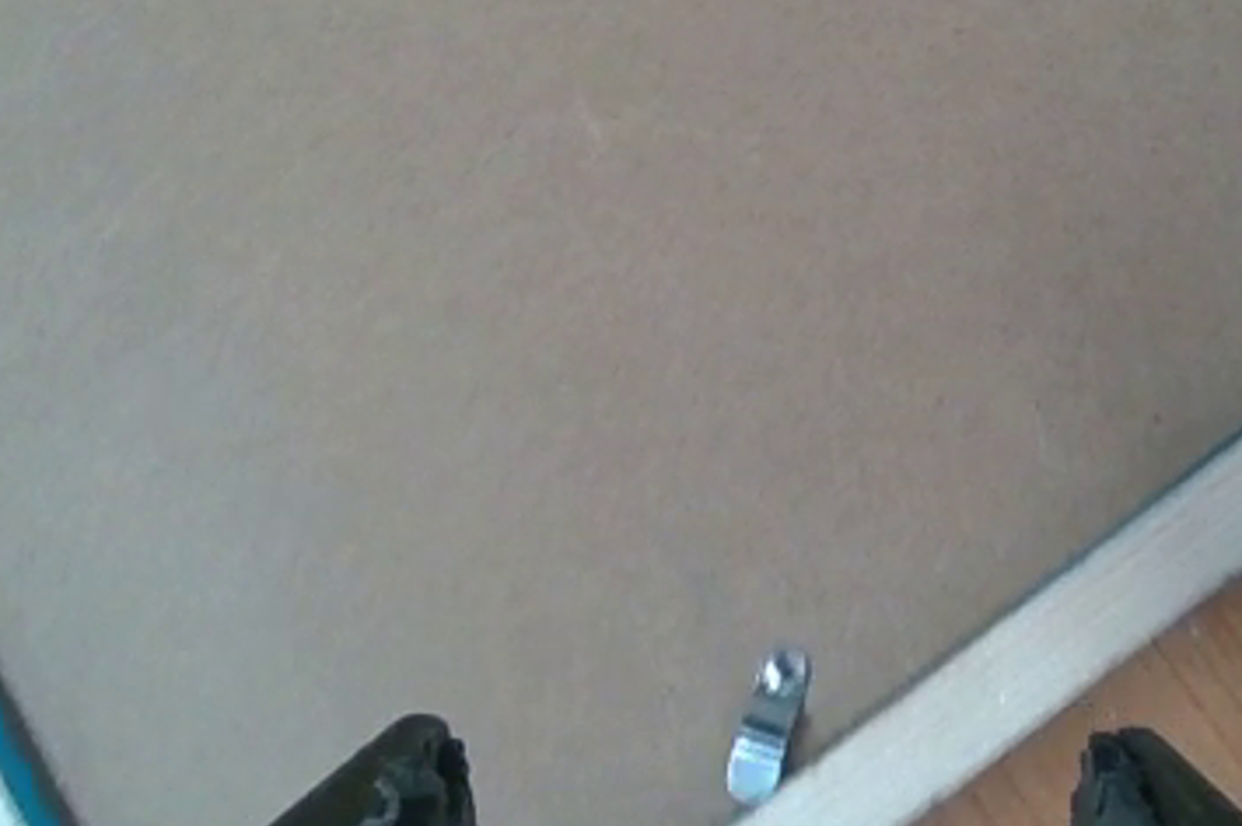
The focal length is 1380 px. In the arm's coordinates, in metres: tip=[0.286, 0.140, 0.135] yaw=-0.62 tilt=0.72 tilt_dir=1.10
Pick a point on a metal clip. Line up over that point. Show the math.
Metal clip: pixel (778, 691)
Spot straight below the gripper: (885, 695)
Gap right in the image ~ -0.017 m
Gap up in the image ~ 0.000 m
Image right, in the arm's axes = (cos(yaw), sin(yaw)) = (cos(-0.62), sin(-0.62)) = (0.814, -0.581)
Image up, in the arm's axes = (-sin(yaw), cos(yaw)) = (0.581, 0.814)
Move = gap right * image right + gap up * image up = -0.017 * (0.814, -0.581) + 0.000 * (0.581, 0.814) = (-0.014, 0.010) m
New position = tip + move = (0.286, 0.140) + (-0.014, 0.010) = (0.272, 0.150) m
Length of the move = sqrt((-0.014)**2 + 0.010**2) = 0.017 m
Already lined up (within 0.02 m)? 0.017 < 0.02, so yes
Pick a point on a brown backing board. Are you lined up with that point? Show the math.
Brown backing board: pixel (593, 78)
Spot straight below the gripper: (885, 695)
Gap right in the image ~ -0.050 m
Gap up in the image ~ 0.107 m
Image right, in the arm's axes = (cos(yaw), sin(yaw)) = (cos(-0.62), sin(-0.62)) = (0.814, -0.581)
Image up, in the arm's axes = (-sin(yaw), cos(yaw)) = (0.581, 0.814)
Move = gap right * image right + gap up * image up = -0.050 * (0.814, -0.581) + 0.107 * (0.581, 0.814) = (0.021, 0.116) m
New position = tip + move = (0.286, 0.140) + (0.021, 0.116) = (0.307, 0.256) m
Length of the move = sqrt(0.021**2 + 0.116**2) = 0.118 m
Lined up (within 0.02 m)? 0.118 >= 0.02, so no
